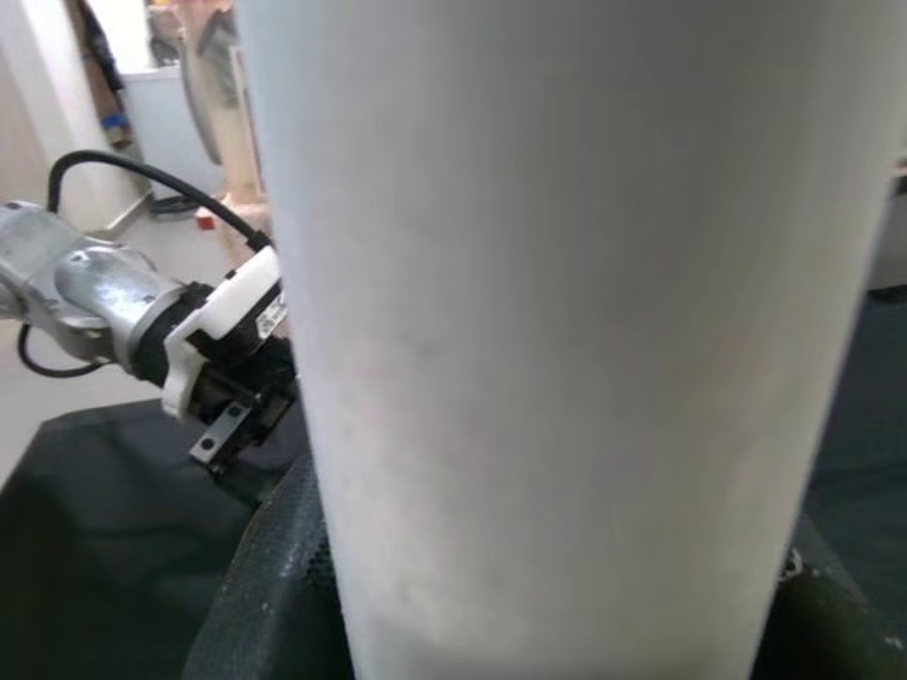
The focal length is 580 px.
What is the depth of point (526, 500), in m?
0.048
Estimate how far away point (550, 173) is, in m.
0.037
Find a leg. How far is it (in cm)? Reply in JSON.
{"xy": [566, 325], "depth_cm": 4.1}
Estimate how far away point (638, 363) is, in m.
0.043
